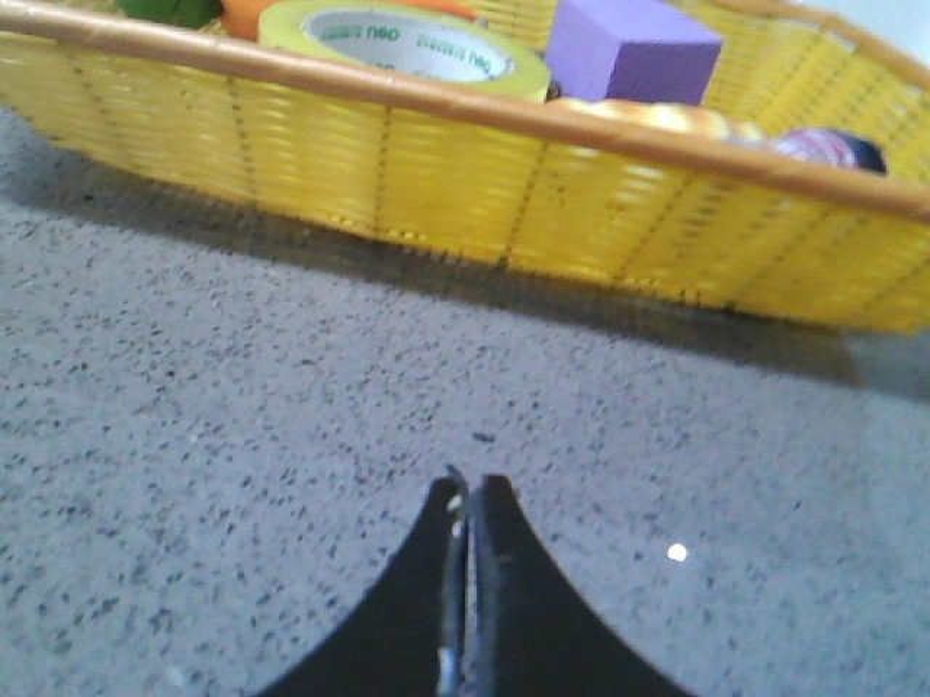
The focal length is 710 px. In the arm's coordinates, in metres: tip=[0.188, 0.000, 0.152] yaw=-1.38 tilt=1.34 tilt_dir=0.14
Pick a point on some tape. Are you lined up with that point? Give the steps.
Tape: pixel (407, 45)
Spot straight below the gripper: (436, 678)
Gap right in the picture ≈ -0.026 m
Gap up in the picture ≈ 0.251 m
Picture right, in the arm's axes = (cos(yaw), sin(yaw)) = (cos(-1.38), sin(-1.38)) = (0.190, -0.982)
Picture up, in the arm's axes = (-sin(yaw), cos(yaw)) = (0.982, 0.190)
Move = gap right × picture right + gap up × picture up = -0.026 × (0.190, -0.982) + 0.251 × (0.982, 0.190) = (0.242, 0.073) m
Goal = tip + move = (0.188, 0.000) + (0.242, 0.073) = (0.430, 0.073) m
Length of the move = √(0.242² + 0.073²) = 0.253 m
Lined up (within 0.02 m)? 0.253 ≥ 0.02, so no
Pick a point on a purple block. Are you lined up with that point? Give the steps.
Purple block: pixel (631, 51)
Spot straight below the gripper: (436, 678)
Gap right in the picture ≈ 0.077 m
Gap up in the picture ≈ 0.267 m
Picture right, in the arm's axes = (cos(yaw), sin(yaw)) = (cos(-1.38), sin(-1.38)) = (0.190, -0.982)
Picture up, in the arm's axes = (-sin(yaw), cos(yaw)) = (0.982, 0.190)
Move = gap right × picture right + gap up × picture up = 0.077 × (0.190, -0.982) + 0.267 × (0.982, 0.190) = (0.277, -0.025) m
Goal = tip + move = (0.188, 0.000) + (0.277, -0.025) = (0.465, -0.025) m
Length of the move = √(0.277² + (-0.025)²) = 0.278 m
Lined up (within 0.02 m)? 0.278 ≥ 0.02, so no
